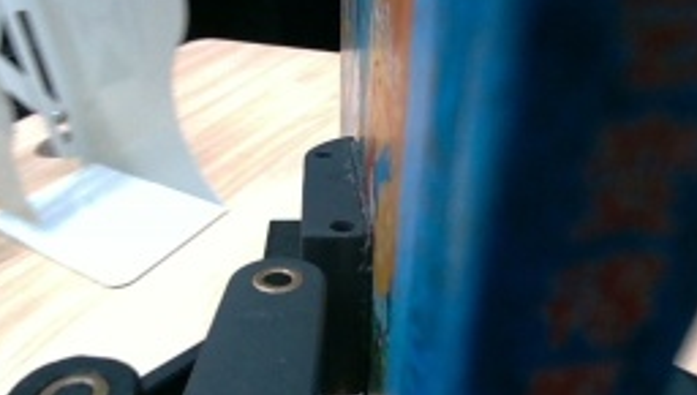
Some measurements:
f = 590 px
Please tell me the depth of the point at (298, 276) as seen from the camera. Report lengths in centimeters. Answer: 7.9 centimeters
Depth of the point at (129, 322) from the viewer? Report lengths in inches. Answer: 11.3 inches
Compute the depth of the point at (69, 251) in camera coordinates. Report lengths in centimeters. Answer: 33.8 centimeters
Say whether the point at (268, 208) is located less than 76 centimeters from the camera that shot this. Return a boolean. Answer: true
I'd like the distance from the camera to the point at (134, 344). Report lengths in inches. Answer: 10.8 inches
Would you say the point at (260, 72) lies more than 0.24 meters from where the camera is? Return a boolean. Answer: true
